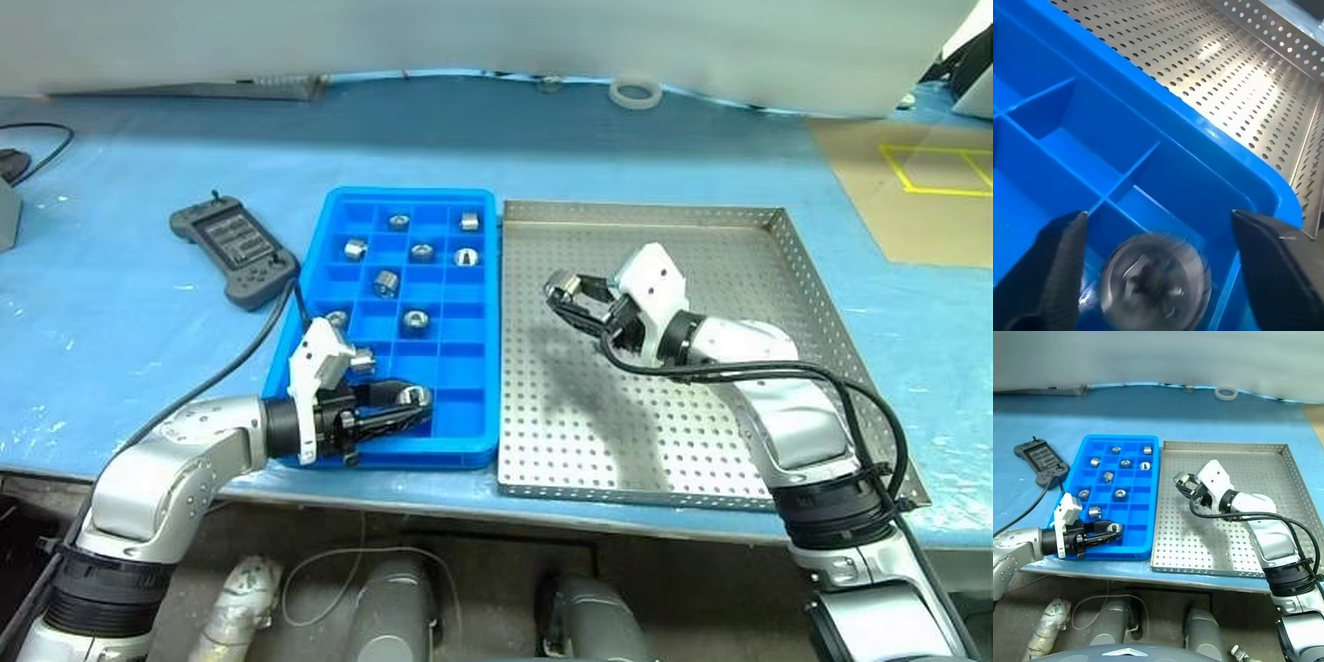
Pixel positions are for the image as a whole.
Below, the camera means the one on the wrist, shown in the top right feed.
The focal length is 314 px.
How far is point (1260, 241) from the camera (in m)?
0.083
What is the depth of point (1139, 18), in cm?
36.2
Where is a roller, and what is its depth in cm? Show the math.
Pixel: (1151, 286)
Edge pixels: (1105, 265), (1203, 314)
Size in pixels = sqrt((1203 - 1105)^2 + (314 - 265)^2) = 110 px
True size ≈ 3.6 cm
Depth = focal length * true size / size in pixels = 314 * 3.6 / 110 = 10.3 cm
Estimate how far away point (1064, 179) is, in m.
0.135
